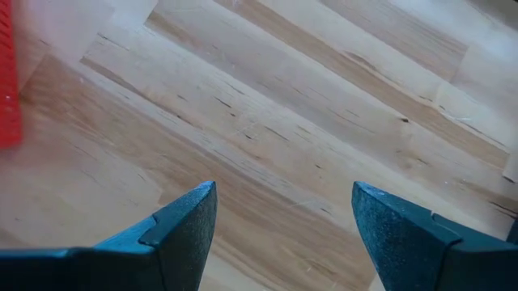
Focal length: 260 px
Operator question: how far should I jog the arm left/right and up/down to center on the red basket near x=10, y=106? Report lengths in m. No need to be exact. -> Left: 0.17 m and up: 0.02 m
How far must the jaws travel forward to reach the level of the red basket? Report lengths in m. No need to be exact. -> 0.07 m
